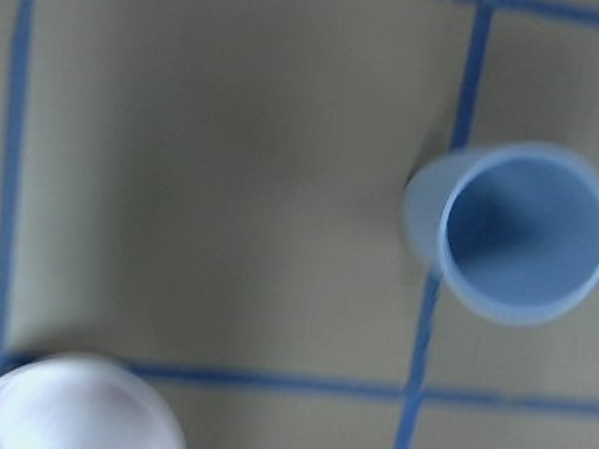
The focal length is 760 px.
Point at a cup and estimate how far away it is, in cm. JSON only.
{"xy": [511, 222], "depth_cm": 41.7}
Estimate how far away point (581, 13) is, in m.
0.430
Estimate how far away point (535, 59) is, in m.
0.431
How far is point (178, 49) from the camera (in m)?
0.404
